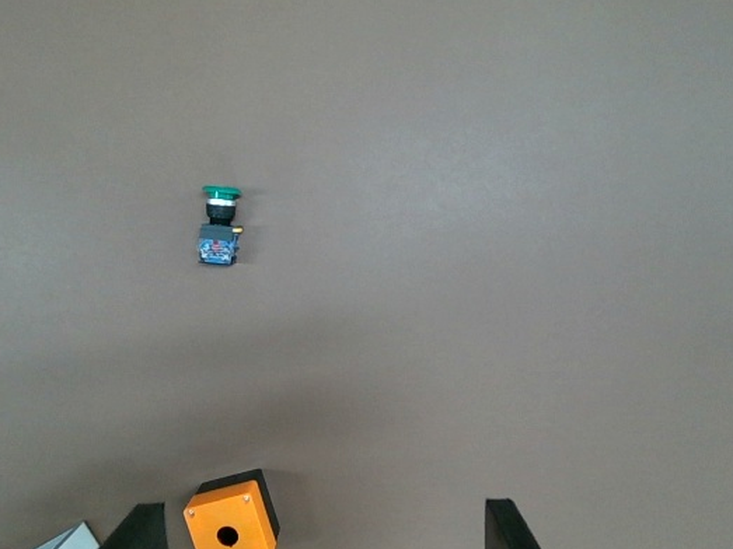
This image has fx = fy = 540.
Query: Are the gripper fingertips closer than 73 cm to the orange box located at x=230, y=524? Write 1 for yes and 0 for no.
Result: 1
